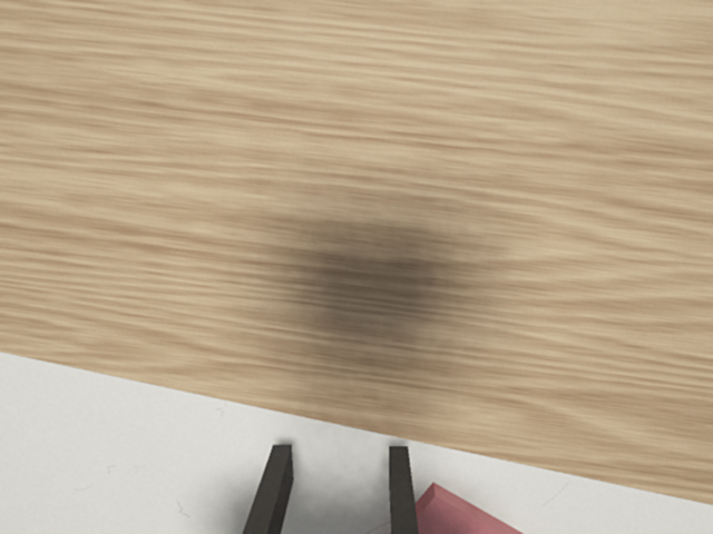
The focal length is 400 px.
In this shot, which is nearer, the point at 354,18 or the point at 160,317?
the point at 354,18

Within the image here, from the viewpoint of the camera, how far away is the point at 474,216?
10.7 cm

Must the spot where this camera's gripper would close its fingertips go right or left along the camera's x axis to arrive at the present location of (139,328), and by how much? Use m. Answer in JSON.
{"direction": "left", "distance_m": 0.060}

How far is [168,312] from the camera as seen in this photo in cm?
11.9

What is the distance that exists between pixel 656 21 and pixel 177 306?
142 millimetres

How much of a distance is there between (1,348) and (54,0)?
0.101 metres

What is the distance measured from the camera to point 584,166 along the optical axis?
0.102 metres

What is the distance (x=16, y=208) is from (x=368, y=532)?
0.480 ft

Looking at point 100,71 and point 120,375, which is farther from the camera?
point 120,375

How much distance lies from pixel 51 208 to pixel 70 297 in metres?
0.026

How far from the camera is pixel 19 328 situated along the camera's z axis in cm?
12.3

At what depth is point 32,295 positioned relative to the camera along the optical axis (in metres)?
0.120

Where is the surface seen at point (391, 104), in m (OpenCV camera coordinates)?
(0.009, -0.041, 0.101)

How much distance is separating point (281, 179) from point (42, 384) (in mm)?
101

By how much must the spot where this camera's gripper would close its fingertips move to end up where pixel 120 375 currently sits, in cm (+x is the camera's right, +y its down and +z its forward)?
(-6.8, -2.6, 0.1)

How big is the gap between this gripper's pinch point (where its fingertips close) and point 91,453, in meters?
0.083

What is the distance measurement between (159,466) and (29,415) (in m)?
0.045

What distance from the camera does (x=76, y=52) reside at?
10.2 cm

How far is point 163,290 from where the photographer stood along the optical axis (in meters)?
0.118

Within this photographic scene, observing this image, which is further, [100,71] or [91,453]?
[91,453]

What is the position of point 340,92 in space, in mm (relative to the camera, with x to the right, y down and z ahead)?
(-4, -44, 101)

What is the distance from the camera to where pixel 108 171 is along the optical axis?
110 millimetres

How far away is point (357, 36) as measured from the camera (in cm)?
9.8

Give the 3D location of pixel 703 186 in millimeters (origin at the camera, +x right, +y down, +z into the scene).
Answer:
(87, -20, 102)
